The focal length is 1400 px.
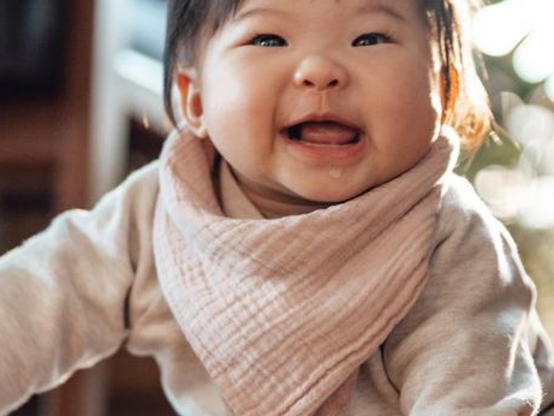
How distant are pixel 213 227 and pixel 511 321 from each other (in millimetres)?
144

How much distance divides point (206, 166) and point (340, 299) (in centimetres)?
10

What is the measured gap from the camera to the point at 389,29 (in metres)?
0.64

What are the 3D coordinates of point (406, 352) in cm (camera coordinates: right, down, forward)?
(6, 7, 64)

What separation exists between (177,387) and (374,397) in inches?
4.4

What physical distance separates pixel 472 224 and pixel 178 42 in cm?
17

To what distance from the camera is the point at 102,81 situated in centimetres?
102

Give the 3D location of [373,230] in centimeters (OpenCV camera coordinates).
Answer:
(4, 1, 65)

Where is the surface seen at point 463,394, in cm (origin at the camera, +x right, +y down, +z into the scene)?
(8, 8, 60)

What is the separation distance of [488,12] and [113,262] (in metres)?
0.22

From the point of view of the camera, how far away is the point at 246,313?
65 cm

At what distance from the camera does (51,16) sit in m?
1.01

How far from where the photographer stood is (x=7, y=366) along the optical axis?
65 centimetres

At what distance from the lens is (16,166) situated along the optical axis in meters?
1.04

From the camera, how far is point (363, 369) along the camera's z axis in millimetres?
664

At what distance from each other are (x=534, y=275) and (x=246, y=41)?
0.66 ft

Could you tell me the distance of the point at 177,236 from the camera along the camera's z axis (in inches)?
26.4

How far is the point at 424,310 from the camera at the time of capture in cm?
65
